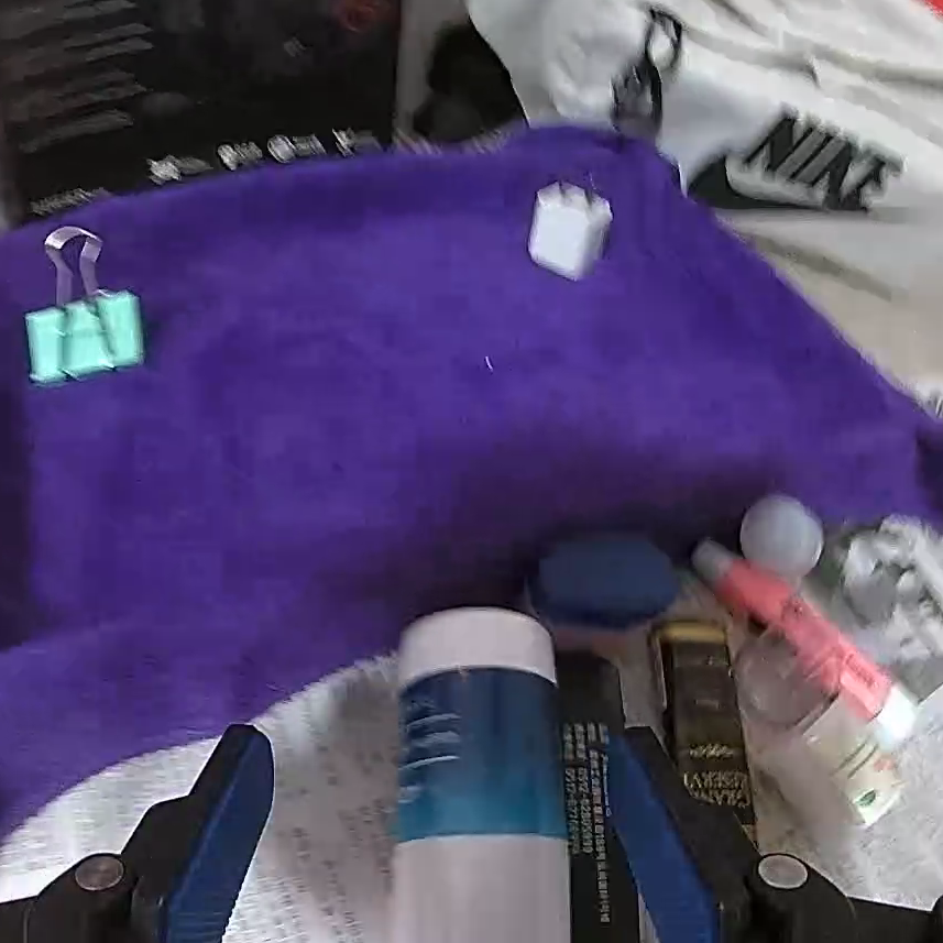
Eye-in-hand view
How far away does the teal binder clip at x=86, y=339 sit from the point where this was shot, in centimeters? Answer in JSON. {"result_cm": 20.7}
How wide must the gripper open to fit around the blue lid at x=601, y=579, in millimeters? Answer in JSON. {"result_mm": 22}
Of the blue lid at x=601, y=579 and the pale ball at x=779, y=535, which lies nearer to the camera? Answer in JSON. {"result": "blue lid"}
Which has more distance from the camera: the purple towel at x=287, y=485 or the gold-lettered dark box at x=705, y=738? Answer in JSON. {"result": "purple towel"}
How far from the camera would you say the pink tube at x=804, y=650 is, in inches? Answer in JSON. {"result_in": 6.8}
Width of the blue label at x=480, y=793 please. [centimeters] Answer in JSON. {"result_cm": 3.2}
